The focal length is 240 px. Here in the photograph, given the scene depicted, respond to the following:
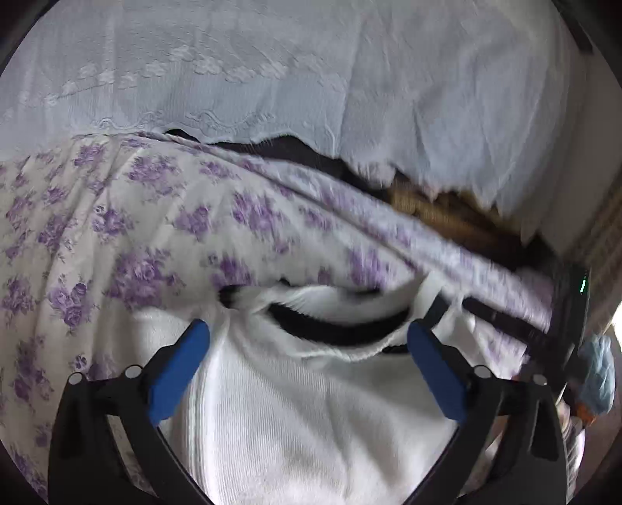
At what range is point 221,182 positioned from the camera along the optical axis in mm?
288

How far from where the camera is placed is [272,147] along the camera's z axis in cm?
44.0

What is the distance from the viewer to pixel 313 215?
1.080 feet

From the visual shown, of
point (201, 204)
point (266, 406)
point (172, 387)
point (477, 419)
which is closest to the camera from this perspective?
point (477, 419)

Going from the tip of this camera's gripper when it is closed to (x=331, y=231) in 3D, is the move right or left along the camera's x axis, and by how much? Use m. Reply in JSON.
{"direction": "right", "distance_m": 0.032}

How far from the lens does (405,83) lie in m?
0.35

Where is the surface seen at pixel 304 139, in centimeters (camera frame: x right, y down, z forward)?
(-0.8, -23.0, 43.9)

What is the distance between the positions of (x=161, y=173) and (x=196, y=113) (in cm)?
19.5

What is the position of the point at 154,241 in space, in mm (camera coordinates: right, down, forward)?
(-148, -13, 198)

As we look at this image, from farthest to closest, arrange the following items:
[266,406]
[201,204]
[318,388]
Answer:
1. [201,204]
2. [318,388]
3. [266,406]

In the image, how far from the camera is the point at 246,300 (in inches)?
7.45

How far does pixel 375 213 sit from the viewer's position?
359 millimetres

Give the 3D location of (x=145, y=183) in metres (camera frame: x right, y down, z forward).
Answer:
(-0.200, -0.088, 0.236)

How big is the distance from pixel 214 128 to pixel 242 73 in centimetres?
12.2

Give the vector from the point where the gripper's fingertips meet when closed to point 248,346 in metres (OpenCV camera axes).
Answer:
(-0.045, 0.035, 0.039)

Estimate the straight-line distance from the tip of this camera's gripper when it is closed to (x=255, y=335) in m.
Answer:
0.07

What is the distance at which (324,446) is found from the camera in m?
0.13

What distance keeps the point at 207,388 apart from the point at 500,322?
243mm

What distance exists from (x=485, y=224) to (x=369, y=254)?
1.797 feet

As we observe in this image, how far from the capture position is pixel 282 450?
122 millimetres

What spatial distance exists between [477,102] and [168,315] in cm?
63.9

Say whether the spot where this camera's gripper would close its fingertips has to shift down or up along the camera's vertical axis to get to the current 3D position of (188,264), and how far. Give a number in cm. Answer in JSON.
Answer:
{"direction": "up", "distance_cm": 2.6}

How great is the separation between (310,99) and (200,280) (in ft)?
1.24

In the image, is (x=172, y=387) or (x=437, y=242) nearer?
(x=172, y=387)

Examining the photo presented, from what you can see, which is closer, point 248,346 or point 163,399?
point 163,399

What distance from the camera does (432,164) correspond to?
45.7cm
